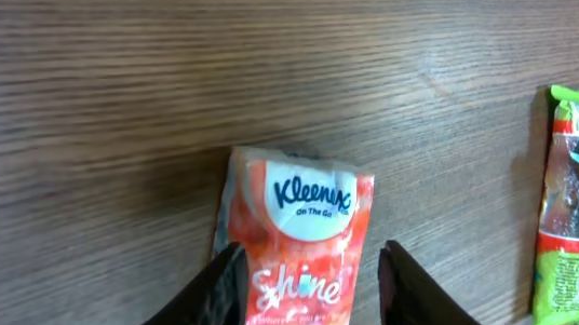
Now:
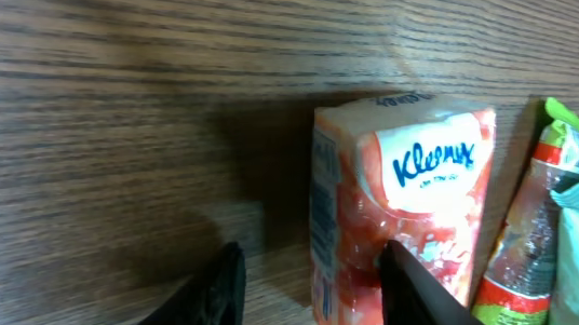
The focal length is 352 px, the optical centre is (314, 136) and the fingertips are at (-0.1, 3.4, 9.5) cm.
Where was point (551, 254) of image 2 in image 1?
out of view
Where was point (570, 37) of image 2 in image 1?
[558, 37]
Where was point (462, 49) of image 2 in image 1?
[476, 69]
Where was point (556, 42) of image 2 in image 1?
[547, 45]
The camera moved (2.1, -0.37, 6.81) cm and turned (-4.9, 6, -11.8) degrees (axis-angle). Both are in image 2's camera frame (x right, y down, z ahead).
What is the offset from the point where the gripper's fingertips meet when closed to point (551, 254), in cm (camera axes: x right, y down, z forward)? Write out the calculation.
Same point in image 1: out of view, so can't triangulate
Estimated depth ≈ 16.9 cm
Right of the camera ≈ 11.5 cm
Down from the camera ≈ 5.8 cm
Offset = (right, down, depth) - fingertips = (11.5, 5.8, 16.9) - (-0.1, 3.4, 9.5) = (11.6, 2.4, 7.4) cm
Between the fingers? no
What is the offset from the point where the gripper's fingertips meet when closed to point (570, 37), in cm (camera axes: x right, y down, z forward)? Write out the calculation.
Same point in image 1: (558, 37)
Lens distortion: small
With the camera's turn undone = (558, 37) rotated by (4.9, -6, 11.8) degrees = (528, 58)
Disparity in x = 528 - 570 = -42 px
Pixels from centre = 528 - 314 = 214 px
Depth = (focal length · move right - pixels from centre · move ahead) / disparity = (352 · 2.1 - 214 · 6.81) / (-42) = (739.2 - 1457.34) / (-42) = -718.14 / (-42) = 17.1 cm
Right of the camera ≈ 12.6 cm
Down from the camera ≈ -4.9 cm
Offset = (right, down, depth) - fingertips = (12.6, -4.9, 17.1) - (-0.1, 3.4, 9.5) = (12.7, -8.3, 7.6) cm
Between the fingers? no
